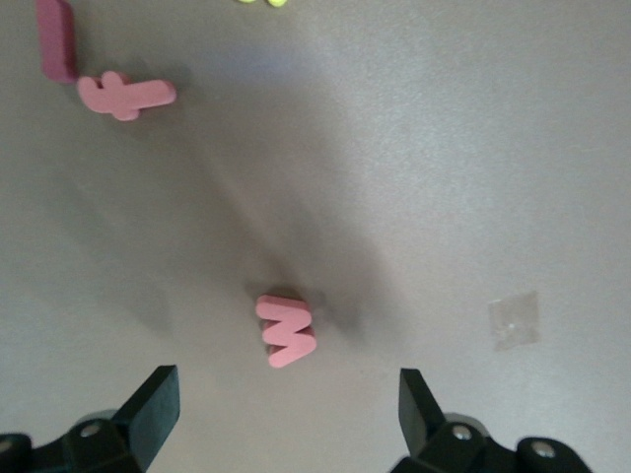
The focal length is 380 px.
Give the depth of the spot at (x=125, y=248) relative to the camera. Roughly 17.3 centimetres from the viewpoint.
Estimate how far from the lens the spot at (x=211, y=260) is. 17.6 centimetres, roughly.
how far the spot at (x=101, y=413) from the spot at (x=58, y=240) Somewhere around 8.7 centimetres.
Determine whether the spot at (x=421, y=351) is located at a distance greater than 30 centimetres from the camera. nope
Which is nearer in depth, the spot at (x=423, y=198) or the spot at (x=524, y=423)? The spot at (x=423, y=198), it seems.
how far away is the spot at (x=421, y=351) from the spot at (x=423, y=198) Roughly 8.0 centimetres in a straight line.
